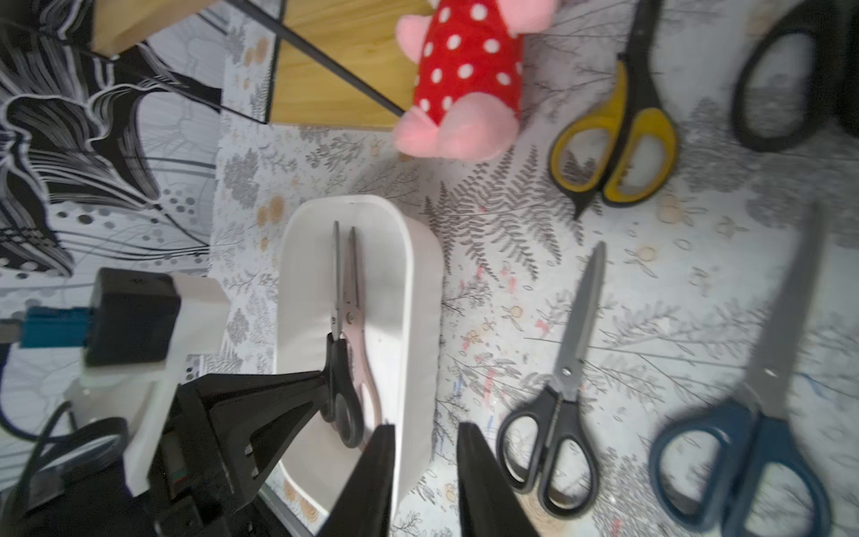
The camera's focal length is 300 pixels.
To widen the gap between the black-handled scissors at (556,415) and the blue scissors at (747,424) by moving only the black-handled scissors at (556,415), should it be shoved right or left in the image? -> Left.
From the camera's view, which side of the black-handled scissors at (556,415) should you push, left or right, to slide it toward the blue scissors at (747,424)? -> Left.
